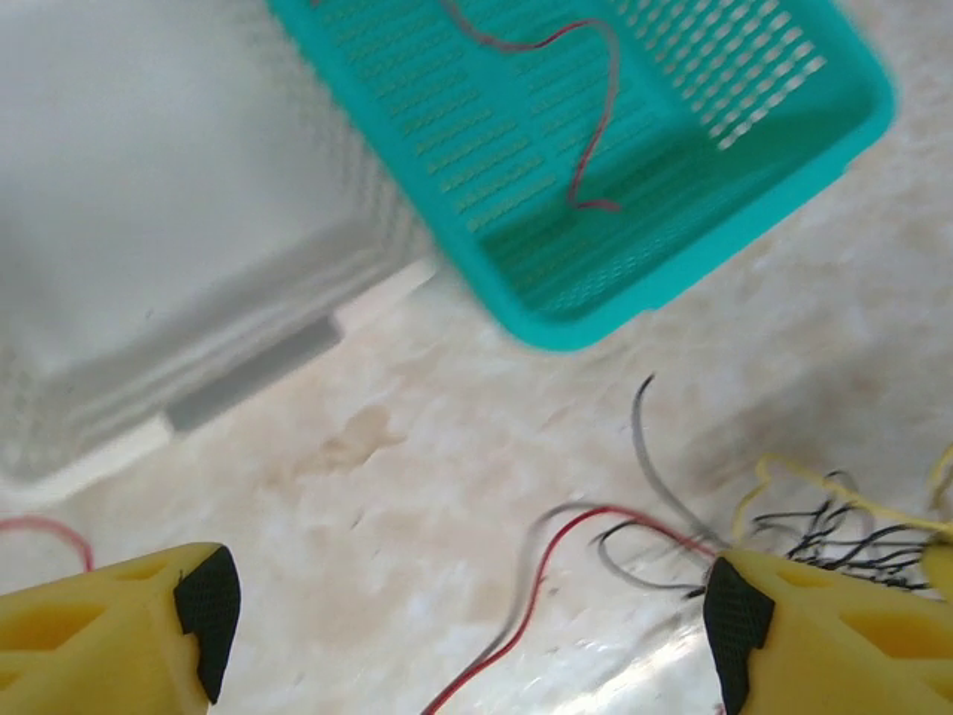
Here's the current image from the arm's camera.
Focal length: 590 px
**Question:** Measure how far the white perforated plastic basket @ x=164, y=224 is from the gripper's fingertips.
**Answer:** 12.4 inches

